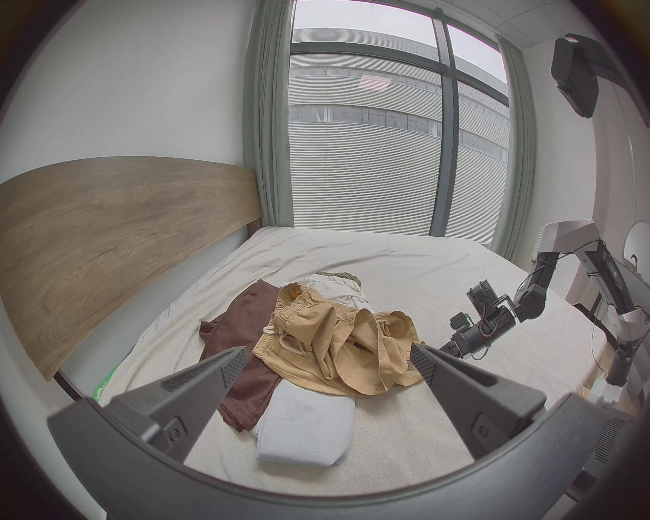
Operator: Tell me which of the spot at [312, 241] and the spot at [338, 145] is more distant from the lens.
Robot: The spot at [338, 145].
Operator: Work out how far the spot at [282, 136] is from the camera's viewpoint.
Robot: 108.9 cm.
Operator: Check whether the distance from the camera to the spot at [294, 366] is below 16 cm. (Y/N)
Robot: N.
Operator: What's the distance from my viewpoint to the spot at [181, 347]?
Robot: 32.7 cm.
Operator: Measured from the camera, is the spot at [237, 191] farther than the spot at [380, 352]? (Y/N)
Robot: Y.
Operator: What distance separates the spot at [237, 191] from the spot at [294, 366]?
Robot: 104.3 cm.
